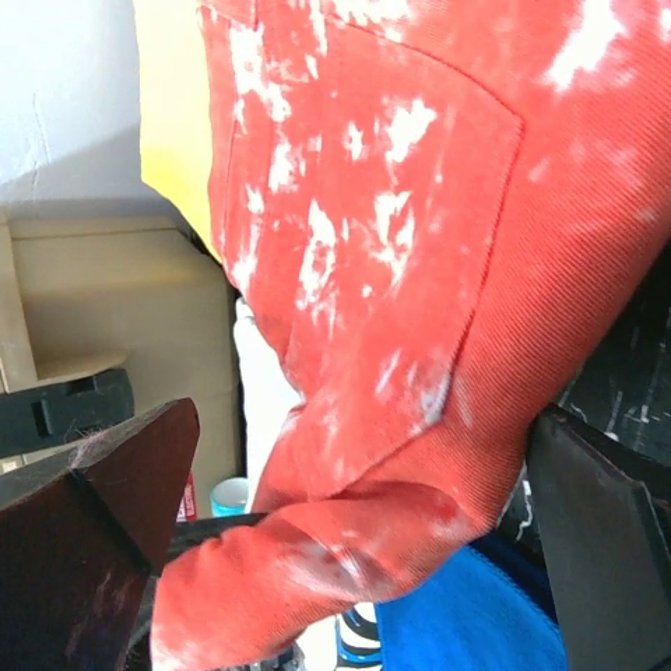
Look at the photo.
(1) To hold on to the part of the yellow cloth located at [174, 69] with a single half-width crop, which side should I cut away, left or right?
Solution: Right.
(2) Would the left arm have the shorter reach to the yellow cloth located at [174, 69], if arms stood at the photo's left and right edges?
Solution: Yes.
